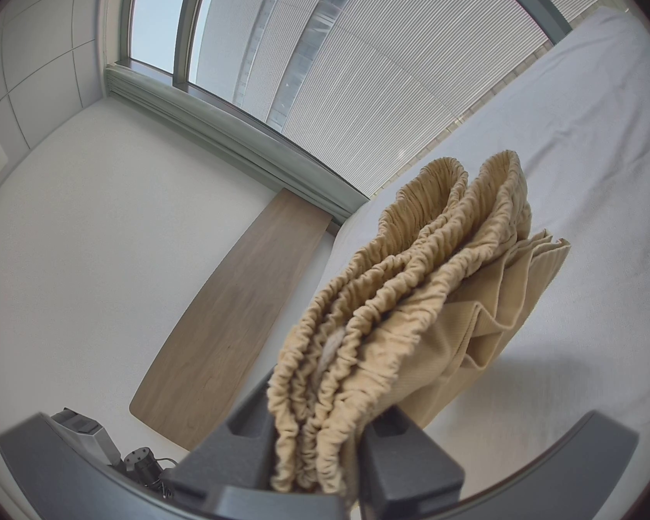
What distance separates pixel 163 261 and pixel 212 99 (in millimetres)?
1112

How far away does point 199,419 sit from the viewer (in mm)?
615

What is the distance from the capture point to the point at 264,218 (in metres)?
1.138

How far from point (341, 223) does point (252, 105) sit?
3.176 ft

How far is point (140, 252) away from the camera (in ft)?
2.555

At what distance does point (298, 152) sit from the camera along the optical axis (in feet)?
3.552

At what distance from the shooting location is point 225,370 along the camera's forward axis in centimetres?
75.0

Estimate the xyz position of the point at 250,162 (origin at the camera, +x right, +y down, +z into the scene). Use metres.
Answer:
(-0.476, -0.624, 1.157)

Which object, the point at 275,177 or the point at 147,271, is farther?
the point at 275,177

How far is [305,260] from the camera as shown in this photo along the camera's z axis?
3.740ft

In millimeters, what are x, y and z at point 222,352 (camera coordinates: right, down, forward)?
(-448, 408, 777)

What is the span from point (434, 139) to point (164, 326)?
5.094ft

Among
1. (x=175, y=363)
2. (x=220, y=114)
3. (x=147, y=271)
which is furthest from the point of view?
(x=220, y=114)

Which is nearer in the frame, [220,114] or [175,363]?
[175,363]

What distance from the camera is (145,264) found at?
0.773 metres

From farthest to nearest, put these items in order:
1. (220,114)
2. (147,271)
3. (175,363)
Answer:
(220,114)
(147,271)
(175,363)

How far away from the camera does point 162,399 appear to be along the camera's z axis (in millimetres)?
584

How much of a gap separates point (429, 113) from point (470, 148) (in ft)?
1.368

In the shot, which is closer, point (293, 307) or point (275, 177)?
point (293, 307)

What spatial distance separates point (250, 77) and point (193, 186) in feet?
2.458

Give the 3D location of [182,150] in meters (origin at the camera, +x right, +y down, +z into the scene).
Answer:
(-0.991, -0.763, 1.099)

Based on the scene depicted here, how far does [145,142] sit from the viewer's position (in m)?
0.963

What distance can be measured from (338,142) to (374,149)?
0.209 metres
